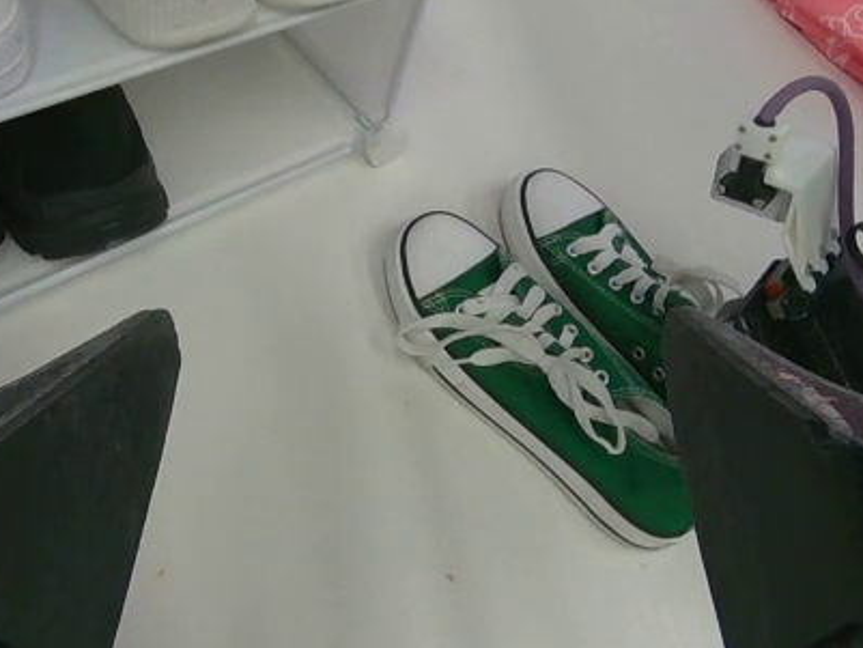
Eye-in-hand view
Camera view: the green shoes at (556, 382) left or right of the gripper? right
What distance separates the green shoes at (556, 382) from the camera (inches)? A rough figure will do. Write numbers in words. nineteen inches
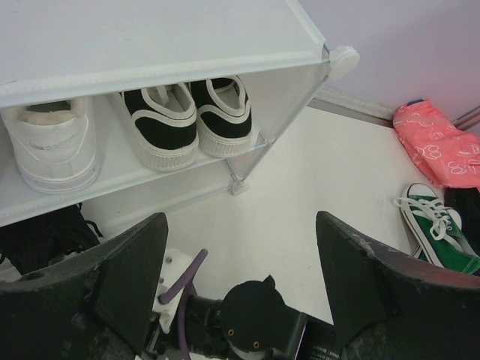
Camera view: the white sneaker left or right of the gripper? left
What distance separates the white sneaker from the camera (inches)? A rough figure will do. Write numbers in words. nine inches
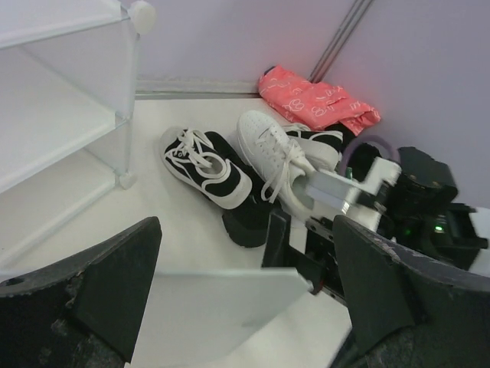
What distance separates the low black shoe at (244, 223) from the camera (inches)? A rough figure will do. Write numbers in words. twenty-two inches
